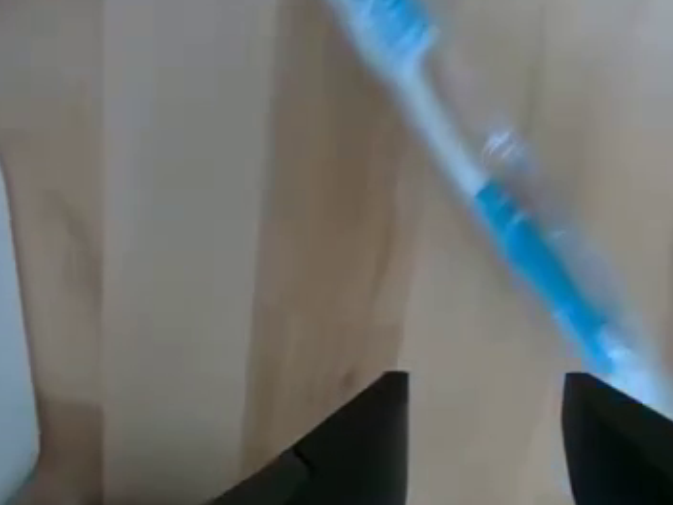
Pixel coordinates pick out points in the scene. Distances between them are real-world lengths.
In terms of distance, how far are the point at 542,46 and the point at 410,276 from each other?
0.07m

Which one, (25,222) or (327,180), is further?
(25,222)

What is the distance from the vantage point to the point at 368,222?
168 millimetres

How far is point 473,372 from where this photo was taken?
172 millimetres

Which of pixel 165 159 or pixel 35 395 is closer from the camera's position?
pixel 165 159

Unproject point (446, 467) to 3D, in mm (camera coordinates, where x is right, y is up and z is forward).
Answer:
(34, -66, 182)

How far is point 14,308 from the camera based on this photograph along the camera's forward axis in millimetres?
190

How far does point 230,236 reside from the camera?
177 millimetres

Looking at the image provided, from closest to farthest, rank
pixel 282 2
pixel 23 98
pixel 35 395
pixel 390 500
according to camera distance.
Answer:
pixel 390 500, pixel 282 2, pixel 23 98, pixel 35 395

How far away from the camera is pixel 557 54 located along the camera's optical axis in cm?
14.7

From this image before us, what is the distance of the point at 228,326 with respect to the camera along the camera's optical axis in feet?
0.60

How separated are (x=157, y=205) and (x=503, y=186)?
0.09 m

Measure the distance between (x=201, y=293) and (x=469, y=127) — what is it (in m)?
0.09

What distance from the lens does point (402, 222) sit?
0.544 ft

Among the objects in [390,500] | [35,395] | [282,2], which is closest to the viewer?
[390,500]

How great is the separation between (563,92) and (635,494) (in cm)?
10.8

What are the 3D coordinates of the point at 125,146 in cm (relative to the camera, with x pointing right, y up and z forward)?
(-5.5, 2.8, 17.6)

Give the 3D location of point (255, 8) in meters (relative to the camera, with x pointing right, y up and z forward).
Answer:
(-0.019, 0.060, 0.160)

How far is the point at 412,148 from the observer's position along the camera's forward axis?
0.526 feet

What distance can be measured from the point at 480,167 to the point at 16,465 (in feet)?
0.53

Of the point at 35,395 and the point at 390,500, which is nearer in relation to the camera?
the point at 390,500

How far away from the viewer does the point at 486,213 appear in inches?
6.28

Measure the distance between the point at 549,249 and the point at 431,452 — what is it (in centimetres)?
7.1
